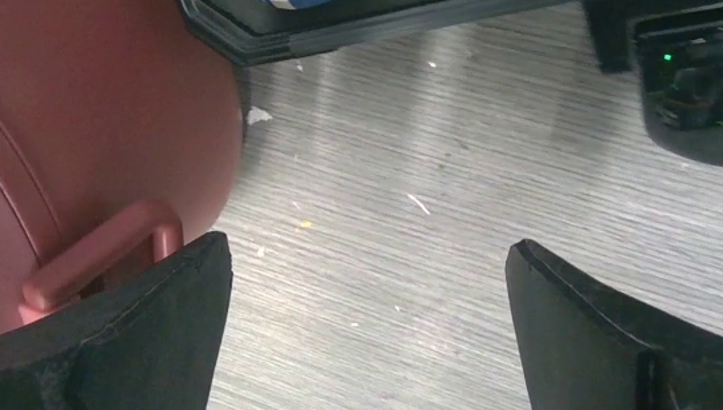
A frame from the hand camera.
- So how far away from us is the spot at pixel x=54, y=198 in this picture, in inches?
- 4.7 in
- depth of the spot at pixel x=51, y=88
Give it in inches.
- 4.8 in
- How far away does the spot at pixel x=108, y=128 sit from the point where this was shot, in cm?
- 13.3 cm
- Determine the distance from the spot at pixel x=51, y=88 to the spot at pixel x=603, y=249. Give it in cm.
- 16.3 cm
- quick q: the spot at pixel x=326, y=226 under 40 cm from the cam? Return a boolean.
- true
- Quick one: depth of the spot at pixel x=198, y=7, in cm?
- 13.2 cm
